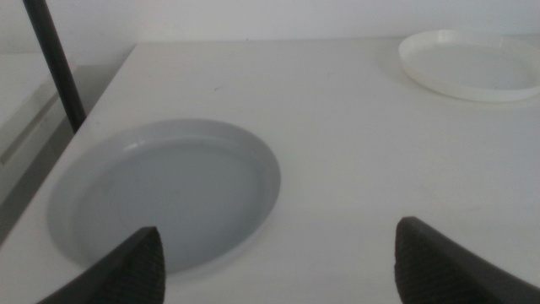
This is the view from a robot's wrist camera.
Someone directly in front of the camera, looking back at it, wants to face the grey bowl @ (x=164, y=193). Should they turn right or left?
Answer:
right
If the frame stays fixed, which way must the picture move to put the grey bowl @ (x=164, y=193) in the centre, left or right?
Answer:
right
